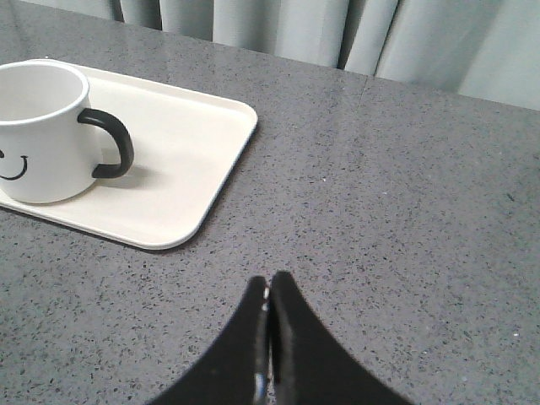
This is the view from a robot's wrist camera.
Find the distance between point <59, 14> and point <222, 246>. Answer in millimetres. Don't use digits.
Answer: five hundred sixteen millimetres
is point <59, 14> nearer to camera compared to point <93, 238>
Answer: nope
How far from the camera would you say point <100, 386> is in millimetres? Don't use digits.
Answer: two hundred fifty-four millimetres
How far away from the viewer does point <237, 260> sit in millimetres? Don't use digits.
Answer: three hundred twenty-eight millimetres
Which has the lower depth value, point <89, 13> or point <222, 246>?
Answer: point <222, 246>
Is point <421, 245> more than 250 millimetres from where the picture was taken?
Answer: yep
